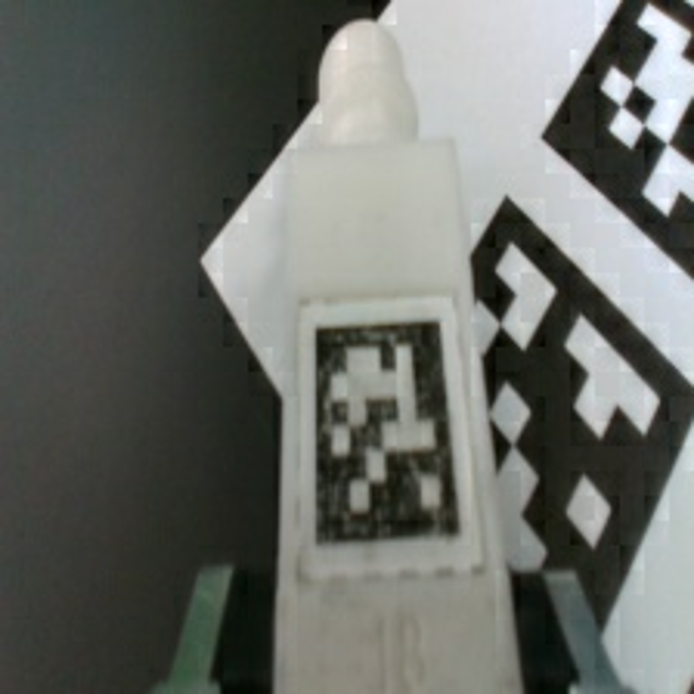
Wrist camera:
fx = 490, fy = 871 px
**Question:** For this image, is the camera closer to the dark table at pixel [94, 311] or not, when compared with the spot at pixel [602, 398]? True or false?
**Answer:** False.

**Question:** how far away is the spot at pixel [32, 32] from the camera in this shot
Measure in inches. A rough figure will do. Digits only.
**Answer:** 7

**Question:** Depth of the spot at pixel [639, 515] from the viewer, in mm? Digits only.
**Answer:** 94

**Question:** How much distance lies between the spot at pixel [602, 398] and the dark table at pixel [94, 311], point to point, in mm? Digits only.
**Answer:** 121

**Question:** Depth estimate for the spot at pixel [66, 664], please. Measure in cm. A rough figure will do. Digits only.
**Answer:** 10

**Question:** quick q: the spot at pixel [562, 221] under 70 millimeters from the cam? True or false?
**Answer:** False.

